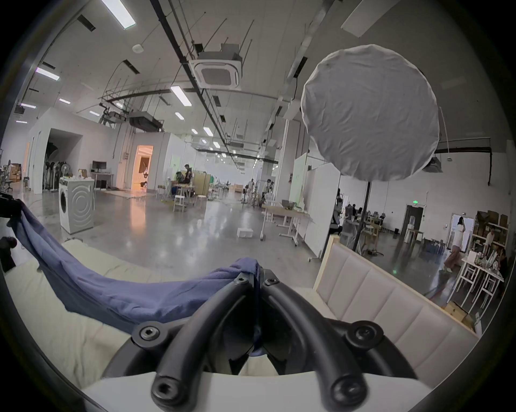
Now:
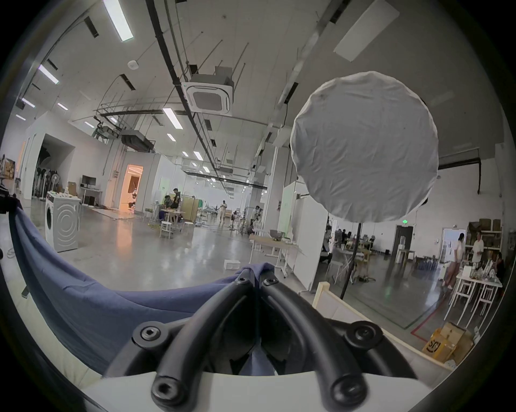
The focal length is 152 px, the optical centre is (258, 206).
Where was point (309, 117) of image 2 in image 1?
[317, 83]
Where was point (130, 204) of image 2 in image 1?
[142, 184]
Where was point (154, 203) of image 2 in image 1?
[166, 180]
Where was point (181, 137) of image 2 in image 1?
[190, 115]
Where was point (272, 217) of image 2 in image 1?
[283, 189]
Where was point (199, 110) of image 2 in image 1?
[207, 86]
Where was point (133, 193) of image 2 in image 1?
[144, 173]
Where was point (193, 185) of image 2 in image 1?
[203, 162]
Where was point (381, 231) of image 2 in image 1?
[391, 210]
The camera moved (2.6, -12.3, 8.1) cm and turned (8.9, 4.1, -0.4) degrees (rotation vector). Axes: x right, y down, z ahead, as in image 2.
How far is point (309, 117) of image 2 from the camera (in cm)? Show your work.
Same point in image 1: (317, 83)
Lens distortion: too large to triangulate
Depth ≈ 65.1 cm
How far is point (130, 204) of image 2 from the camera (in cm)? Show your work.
Same point in image 1: (142, 184)
Lens distortion: too large to triangulate
Depth ≈ 552.0 cm
